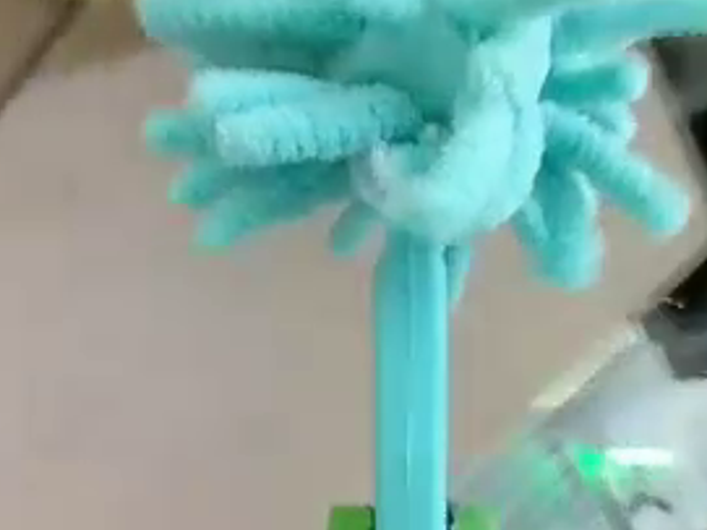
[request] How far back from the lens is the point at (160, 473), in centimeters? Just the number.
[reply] 58.4
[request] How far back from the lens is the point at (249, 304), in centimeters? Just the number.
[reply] 66.3
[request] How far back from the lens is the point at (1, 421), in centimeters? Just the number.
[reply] 53.0
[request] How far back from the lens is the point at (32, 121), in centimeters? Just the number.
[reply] 59.6
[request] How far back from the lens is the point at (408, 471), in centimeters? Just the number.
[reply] 12.3
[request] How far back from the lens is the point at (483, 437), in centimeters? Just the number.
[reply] 76.8
